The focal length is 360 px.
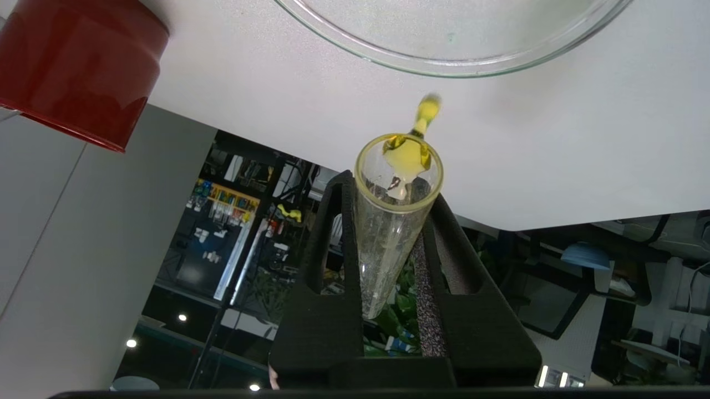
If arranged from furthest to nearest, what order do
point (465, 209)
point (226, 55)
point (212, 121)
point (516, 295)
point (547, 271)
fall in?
point (516, 295) > point (547, 271) > point (212, 121) > point (465, 209) > point (226, 55)

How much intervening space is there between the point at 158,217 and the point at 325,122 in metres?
0.623

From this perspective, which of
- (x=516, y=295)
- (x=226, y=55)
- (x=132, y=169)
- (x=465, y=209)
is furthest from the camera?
(x=516, y=295)

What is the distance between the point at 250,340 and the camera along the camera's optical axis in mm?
3693

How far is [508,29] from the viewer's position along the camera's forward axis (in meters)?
0.096

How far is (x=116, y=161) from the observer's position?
23.11 inches

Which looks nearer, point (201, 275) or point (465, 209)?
point (465, 209)

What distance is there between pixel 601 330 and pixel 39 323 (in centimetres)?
338.9

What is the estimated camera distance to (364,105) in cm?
25.5

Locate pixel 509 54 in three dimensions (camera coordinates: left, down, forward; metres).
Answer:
(-0.042, -0.038, 0.095)

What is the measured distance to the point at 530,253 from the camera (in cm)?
181.4

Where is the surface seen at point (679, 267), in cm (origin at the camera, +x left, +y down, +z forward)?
(-237.4, 51.6, 256.9)

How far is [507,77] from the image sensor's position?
167 millimetres

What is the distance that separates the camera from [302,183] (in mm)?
2293

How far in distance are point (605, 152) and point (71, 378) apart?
2.952ft

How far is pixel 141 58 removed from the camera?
0.227 m

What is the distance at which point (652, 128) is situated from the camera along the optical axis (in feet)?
0.537

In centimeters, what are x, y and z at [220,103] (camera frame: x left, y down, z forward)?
(14.1, -10.0, 38.3)

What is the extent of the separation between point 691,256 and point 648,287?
880mm

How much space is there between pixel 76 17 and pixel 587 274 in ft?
7.625

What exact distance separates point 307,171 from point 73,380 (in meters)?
1.768

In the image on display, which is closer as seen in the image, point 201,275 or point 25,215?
point 25,215
